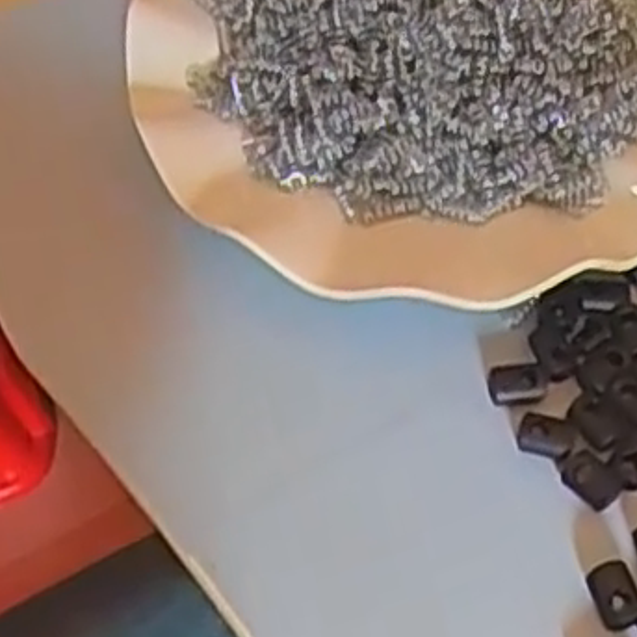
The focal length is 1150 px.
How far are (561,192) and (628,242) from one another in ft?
0.091

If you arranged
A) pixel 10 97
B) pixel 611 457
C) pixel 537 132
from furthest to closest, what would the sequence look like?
pixel 10 97 > pixel 537 132 > pixel 611 457

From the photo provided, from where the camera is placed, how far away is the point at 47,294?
36.9 centimetres

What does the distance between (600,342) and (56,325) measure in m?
0.166

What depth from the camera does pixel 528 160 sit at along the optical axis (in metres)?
0.335

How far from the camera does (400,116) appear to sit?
0.340m

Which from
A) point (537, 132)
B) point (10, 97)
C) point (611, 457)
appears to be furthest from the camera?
point (10, 97)

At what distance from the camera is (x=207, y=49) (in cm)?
36.0

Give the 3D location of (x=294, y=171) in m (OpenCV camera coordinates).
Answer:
(-0.007, -0.043, 0.336)

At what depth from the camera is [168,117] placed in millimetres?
348

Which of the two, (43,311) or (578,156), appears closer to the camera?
(578,156)

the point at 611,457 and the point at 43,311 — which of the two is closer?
the point at 611,457

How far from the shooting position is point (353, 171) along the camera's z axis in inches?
13.40

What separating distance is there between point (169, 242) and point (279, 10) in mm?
80

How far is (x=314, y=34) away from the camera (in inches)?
13.96

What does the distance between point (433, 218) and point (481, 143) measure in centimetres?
2.7

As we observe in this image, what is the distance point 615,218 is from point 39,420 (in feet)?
2.442

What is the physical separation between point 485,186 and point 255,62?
82 millimetres

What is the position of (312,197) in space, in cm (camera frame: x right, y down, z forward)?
(-0.2, -3.6, 33.8)

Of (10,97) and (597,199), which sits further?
(10,97)

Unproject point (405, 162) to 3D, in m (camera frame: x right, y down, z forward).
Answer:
(0.026, -0.046, 0.338)

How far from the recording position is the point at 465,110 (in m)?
0.338

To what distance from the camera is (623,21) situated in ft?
1.159
